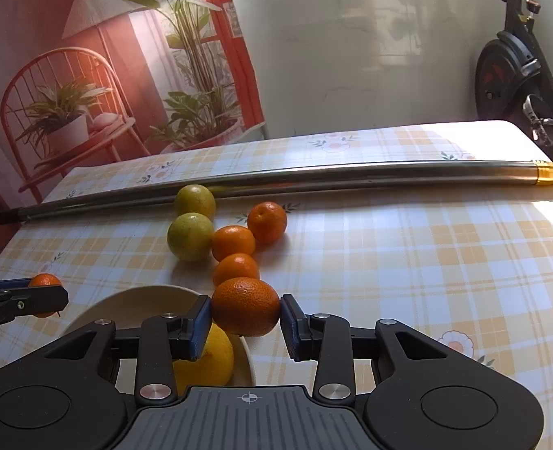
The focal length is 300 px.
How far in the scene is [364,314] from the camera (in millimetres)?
222

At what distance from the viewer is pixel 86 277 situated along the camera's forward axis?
0.311m

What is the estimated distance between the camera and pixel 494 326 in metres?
0.182

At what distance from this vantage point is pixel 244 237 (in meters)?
0.273

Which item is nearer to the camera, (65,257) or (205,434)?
(205,434)

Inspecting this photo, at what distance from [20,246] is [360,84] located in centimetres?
138.3

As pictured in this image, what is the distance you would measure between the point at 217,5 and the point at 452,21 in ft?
3.265

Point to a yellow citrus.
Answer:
(207,362)

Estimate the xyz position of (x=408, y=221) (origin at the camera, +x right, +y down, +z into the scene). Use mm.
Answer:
(130, -4, 281)

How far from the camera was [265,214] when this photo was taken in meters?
0.284

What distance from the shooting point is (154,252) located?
0.322 m

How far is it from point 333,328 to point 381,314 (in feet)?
0.481

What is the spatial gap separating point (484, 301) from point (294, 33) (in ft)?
4.210

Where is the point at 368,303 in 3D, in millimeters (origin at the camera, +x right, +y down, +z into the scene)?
(74, 61, 228)

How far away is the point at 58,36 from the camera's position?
1.981 feet

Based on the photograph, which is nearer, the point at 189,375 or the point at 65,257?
the point at 189,375

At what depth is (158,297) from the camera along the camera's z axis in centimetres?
24.3

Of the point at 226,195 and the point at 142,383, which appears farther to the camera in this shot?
the point at 226,195
